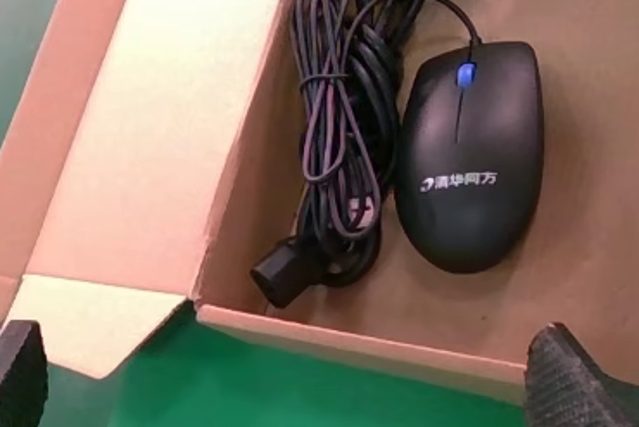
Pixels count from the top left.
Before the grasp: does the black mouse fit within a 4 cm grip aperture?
no

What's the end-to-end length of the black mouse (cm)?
9.3

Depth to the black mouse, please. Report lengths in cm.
29.6

